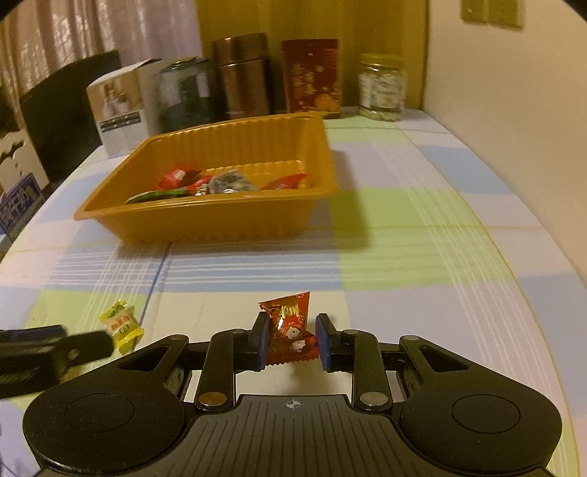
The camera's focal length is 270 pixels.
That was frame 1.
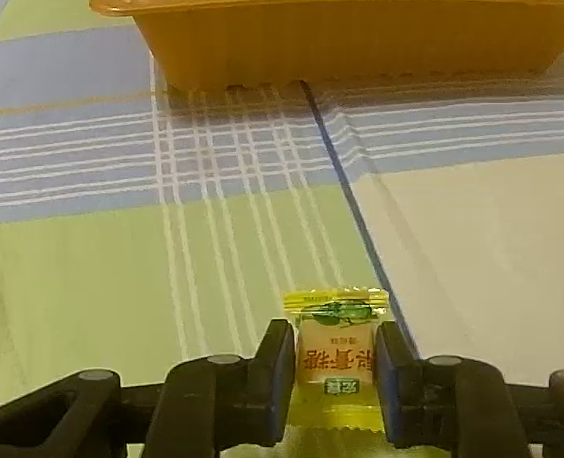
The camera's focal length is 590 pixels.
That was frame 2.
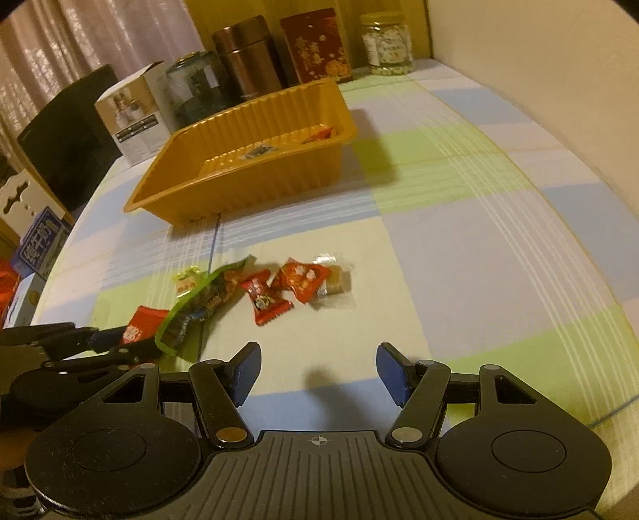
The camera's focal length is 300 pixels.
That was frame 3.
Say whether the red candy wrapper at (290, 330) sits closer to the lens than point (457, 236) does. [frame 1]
yes
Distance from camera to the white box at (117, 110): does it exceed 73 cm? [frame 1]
no
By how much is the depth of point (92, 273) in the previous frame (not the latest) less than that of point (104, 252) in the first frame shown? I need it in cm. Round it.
6
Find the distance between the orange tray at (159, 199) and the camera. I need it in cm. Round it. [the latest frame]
28
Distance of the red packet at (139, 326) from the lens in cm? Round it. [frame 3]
22
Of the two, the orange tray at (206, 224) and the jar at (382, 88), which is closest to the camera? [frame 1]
orange tray
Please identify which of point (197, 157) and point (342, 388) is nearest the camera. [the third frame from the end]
point (342, 388)
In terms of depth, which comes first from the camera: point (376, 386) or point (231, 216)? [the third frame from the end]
point (376, 386)
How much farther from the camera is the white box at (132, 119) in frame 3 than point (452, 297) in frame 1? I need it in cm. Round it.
25
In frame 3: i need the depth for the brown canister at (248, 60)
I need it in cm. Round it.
44
